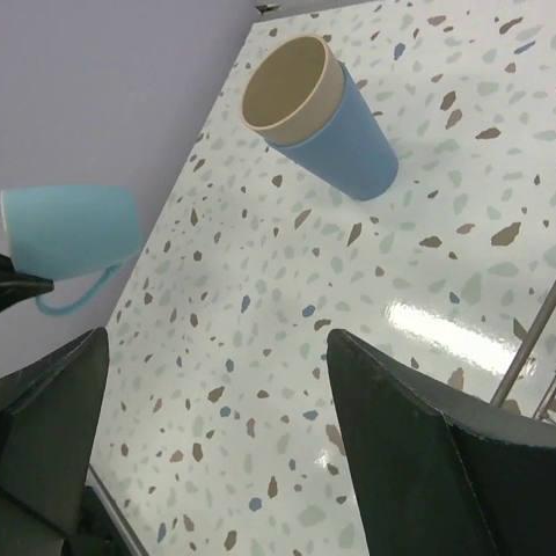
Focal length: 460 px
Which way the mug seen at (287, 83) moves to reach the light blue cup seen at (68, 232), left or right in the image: left.
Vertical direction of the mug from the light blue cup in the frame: up
